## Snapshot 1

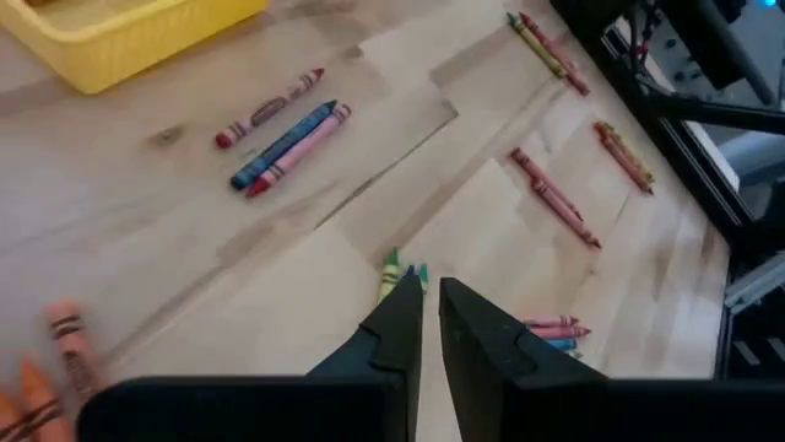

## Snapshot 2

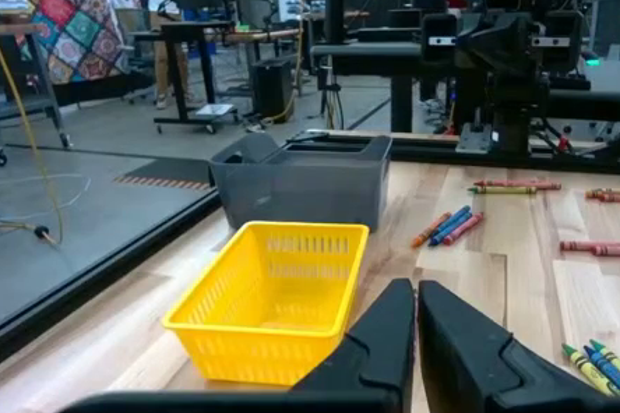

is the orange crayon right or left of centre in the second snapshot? Right
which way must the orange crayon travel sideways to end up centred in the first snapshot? Right
